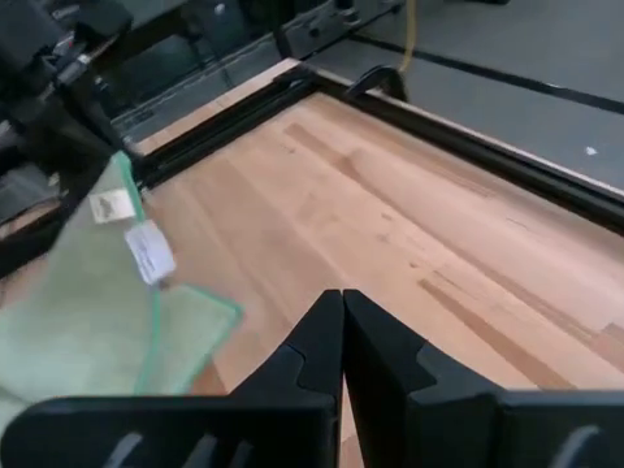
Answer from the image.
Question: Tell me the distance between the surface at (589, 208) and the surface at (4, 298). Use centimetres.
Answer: 67.8 centimetres

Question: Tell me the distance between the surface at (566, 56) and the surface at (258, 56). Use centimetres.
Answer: 226.2 centimetres

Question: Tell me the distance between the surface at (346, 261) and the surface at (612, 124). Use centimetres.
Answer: 179.7 centimetres

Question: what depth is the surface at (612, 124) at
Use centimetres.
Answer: 168.8 centimetres

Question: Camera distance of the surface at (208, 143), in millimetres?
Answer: 653 millimetres

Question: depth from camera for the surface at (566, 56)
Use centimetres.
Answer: 212.3 centimetres

